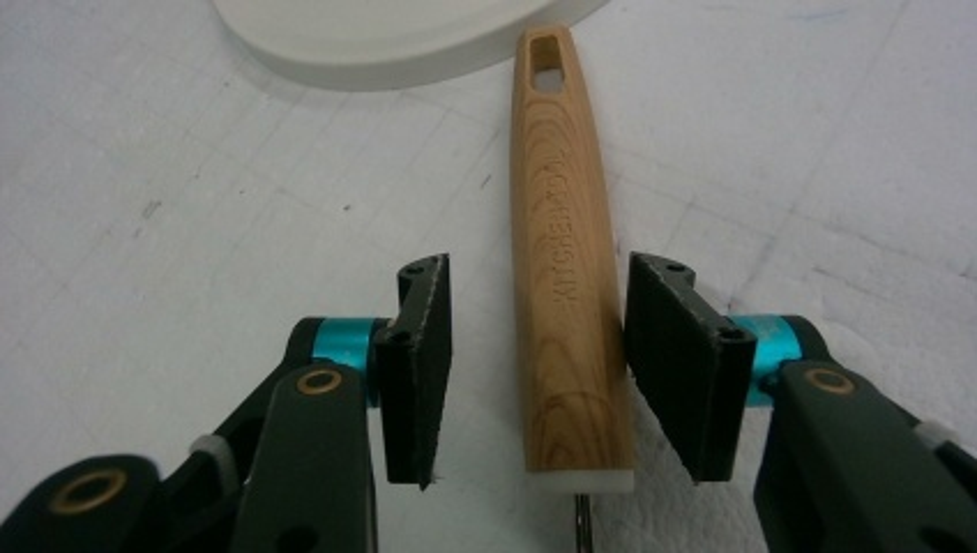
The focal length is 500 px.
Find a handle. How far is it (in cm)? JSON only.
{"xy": [567, 307], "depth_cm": 10.2}
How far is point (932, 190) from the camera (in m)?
0.108
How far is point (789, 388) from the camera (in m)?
0.064
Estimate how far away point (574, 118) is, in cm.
12.6
